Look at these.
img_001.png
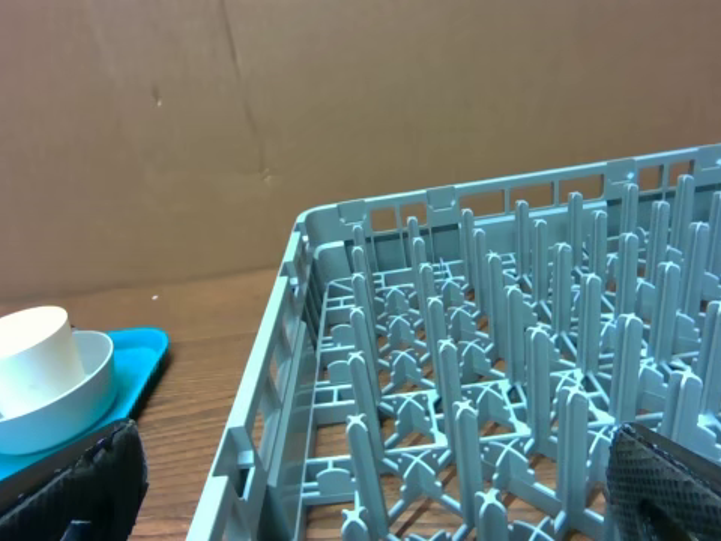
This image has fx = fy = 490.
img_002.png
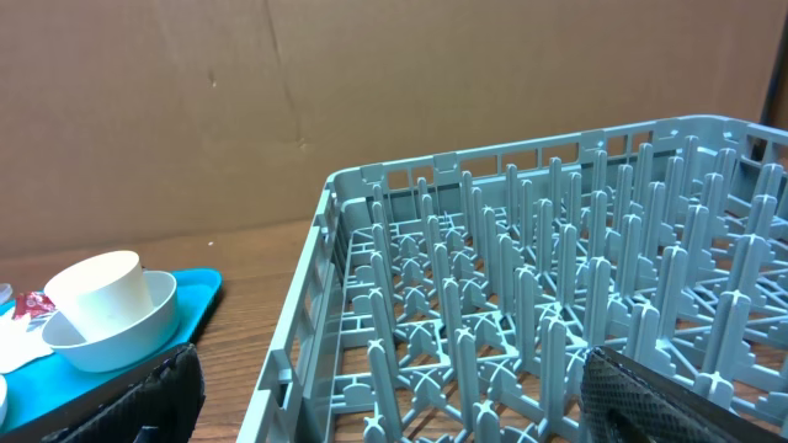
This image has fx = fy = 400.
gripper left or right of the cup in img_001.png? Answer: right
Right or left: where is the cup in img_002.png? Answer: left
